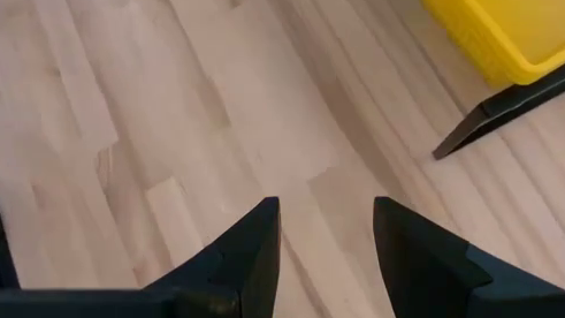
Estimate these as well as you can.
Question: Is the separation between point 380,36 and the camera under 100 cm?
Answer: Yes

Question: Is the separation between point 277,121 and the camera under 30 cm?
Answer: No

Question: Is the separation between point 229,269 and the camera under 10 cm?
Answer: Yes

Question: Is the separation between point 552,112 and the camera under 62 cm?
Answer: Yes

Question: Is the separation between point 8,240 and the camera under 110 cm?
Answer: Yes

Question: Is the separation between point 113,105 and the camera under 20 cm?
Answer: No

